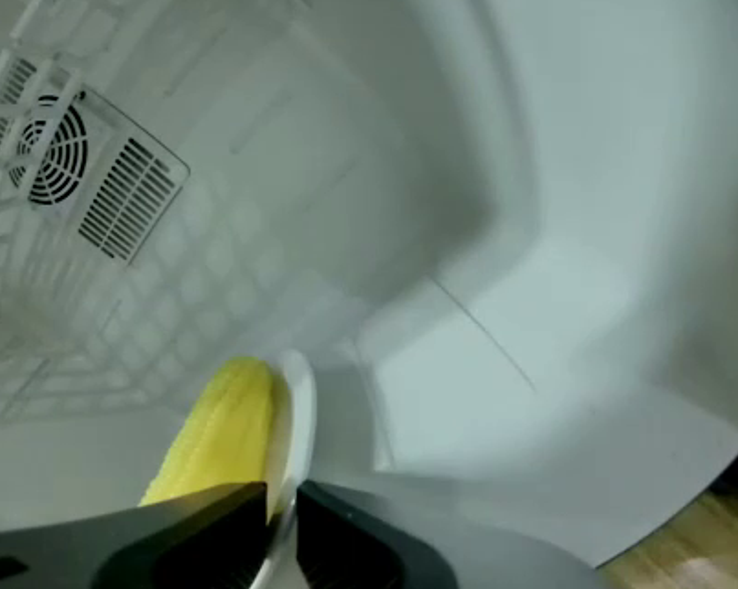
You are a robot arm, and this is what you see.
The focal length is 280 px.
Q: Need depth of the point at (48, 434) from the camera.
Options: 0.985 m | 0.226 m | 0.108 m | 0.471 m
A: 0.108 m
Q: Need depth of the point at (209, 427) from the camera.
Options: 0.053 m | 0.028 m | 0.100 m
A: 0.100 m
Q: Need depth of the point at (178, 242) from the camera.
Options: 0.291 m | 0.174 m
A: 0.174 m
